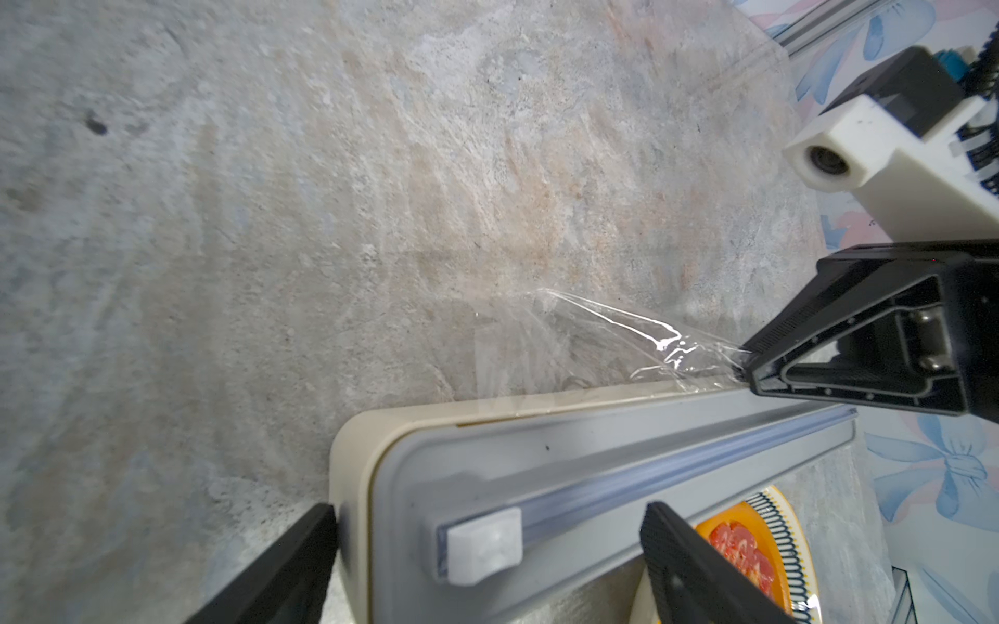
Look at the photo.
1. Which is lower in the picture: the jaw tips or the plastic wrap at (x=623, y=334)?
the jaw tips
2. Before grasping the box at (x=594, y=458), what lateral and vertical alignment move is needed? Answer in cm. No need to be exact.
3 right, 0 up
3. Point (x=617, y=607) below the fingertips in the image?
yes
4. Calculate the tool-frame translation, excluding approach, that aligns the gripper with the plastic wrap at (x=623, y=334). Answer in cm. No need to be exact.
8 right, 2 down
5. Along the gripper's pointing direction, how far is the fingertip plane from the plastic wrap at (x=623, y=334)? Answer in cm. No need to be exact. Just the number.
13
